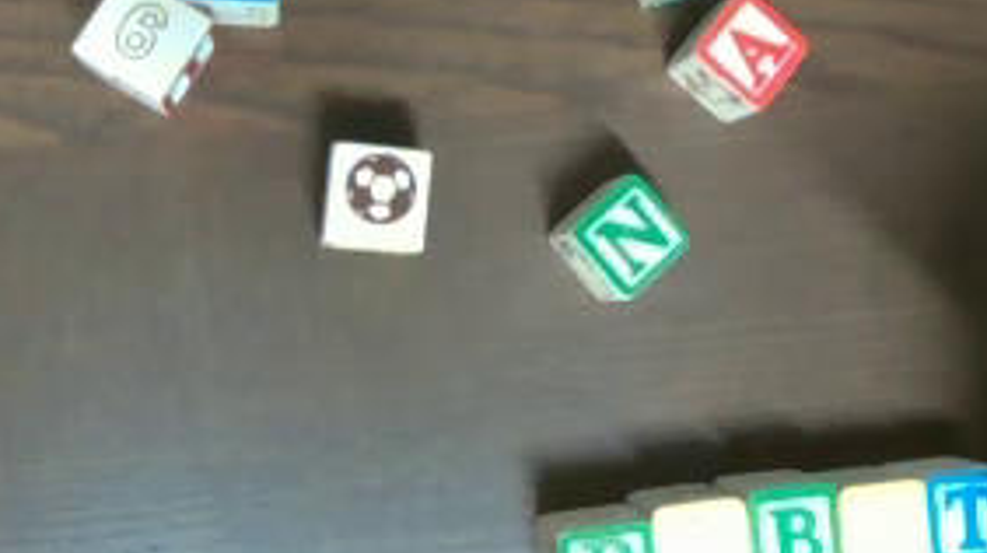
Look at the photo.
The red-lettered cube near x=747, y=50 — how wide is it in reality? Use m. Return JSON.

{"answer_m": 0.039}

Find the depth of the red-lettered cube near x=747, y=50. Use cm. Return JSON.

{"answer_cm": 36.8}

